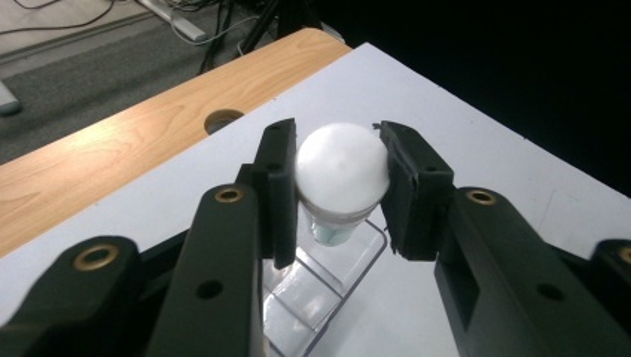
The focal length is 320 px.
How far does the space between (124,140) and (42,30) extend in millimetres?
1538

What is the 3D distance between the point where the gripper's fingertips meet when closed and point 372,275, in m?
0.176

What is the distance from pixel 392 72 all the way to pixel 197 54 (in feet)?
4.136

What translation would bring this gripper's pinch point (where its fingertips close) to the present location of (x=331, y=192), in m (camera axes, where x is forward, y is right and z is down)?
(-0.010, 0.000, 0.009)

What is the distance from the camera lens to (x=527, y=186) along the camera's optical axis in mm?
354

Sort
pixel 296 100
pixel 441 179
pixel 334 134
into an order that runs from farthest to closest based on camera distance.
pixel 296 100
pixel 334 134
pixel 441 179

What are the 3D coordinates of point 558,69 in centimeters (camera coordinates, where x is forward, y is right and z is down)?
(55.0, 41.8, -18.9)

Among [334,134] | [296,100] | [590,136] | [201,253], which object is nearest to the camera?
[201,253]

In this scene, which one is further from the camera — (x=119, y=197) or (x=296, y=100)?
(x=296, y=100)

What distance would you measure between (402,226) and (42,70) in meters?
1.613

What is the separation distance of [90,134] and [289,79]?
22.8 centimetres

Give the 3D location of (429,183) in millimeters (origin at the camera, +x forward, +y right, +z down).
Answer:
(83, 29, 1)

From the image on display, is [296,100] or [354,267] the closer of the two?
[354,267]

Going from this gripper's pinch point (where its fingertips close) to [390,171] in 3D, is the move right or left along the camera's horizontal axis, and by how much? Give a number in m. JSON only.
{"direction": "right", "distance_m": 0.019}

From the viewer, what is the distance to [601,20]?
19.17 inches

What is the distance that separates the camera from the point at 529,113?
0.617m

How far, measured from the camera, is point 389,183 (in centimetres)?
10.2

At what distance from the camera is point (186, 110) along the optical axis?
0.353 meters

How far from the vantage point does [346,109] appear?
0.375 metres

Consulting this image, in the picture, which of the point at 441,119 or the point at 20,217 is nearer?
the point at 20,217

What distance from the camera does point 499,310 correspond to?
0.185 feet

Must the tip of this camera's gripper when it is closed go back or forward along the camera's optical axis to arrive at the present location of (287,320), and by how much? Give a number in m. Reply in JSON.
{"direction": "forward", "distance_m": 0.117}

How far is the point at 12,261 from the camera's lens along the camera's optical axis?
216 millimetres

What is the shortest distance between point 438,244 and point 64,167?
0.329 meters

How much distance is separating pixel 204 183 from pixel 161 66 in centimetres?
130.5

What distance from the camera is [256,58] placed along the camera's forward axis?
0.427 meters

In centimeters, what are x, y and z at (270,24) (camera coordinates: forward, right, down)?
(117.7, -16.7, -56.5)
